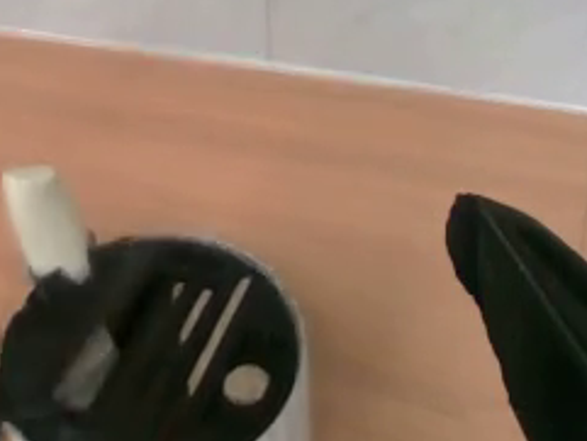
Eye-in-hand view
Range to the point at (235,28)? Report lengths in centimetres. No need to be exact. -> Its depth is about 85 centimetres.
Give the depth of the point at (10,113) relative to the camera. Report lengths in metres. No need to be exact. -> Roughly 0.85 metres.
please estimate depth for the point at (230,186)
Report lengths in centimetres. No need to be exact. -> Depth: 77 centimetres.
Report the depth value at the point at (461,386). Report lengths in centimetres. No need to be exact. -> Approximately 61 centimetres.
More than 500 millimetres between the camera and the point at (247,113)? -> yes
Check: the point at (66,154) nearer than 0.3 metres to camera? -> no
